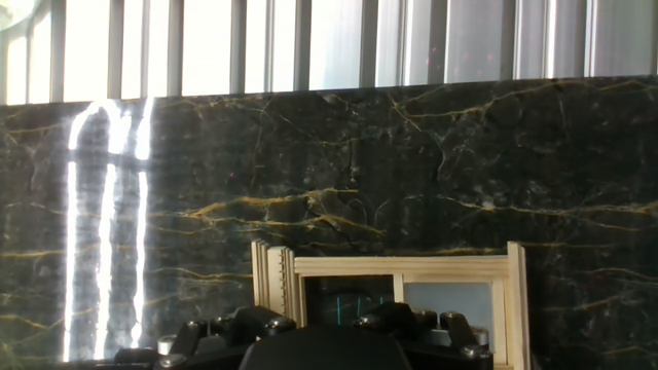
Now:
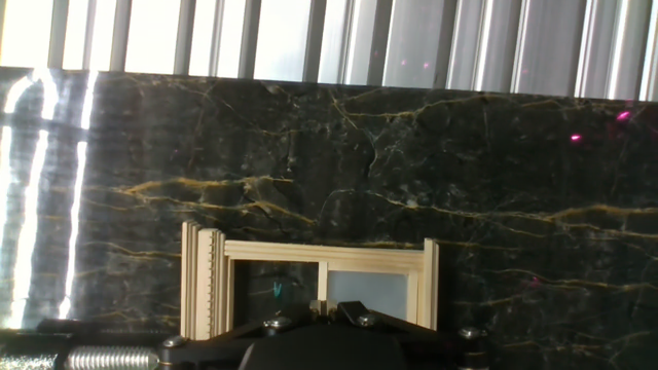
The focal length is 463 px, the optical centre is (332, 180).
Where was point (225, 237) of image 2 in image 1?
[294, 255]
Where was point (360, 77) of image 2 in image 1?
[419, 79]
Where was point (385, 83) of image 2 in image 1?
[447, 81]
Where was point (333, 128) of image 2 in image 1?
[395, 133]
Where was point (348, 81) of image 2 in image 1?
[407, 83]
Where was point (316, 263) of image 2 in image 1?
[390, 276]
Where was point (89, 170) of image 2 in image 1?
[155, 196]
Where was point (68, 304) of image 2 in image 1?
[141, 333]
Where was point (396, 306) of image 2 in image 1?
[482, 317]
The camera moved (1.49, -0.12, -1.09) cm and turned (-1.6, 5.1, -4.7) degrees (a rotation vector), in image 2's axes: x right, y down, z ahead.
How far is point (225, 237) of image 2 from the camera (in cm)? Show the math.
Same point in image 1: (294, 255)
Lens distortion: small
Corrected for the turn = (294, 255) rotated by (1.6, -5.1, 4.7) degrees = (247, 238)
Parallax in x = 247 − 225 = 22 px
Pixels from centre = 247 − 332 = -85 px
Depth = (focal length × move right − pixels from centre × move ahead) ÷ parallax = (463 × 1.49 − (-85) × (-1.09)) ÷ 22 = (689.87 − 92.65) ÷ 22 = 597.22 ÷ 22 = 27.1 cm
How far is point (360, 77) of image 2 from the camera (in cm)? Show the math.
Same point in image 1: (419, 79)
Lens distortion: small
Corrected for the turn = (419, 79) rotated by (1.6, -5.1, 4.7) degrees = (386, 73)
Parallax in x = 386 − 360 = 26 px
Pixels from centre = 386 − 332 = 54 px
Depth = (focal length × move right − pixels from centre × move ahead) ÷ parallax = (463 × 1.49 − 54 × (-1.09)) ÷ 26 = (689.87 − (-58.86)) ÷ 26 = 748.73 ÷ 26 = 28.8 cm
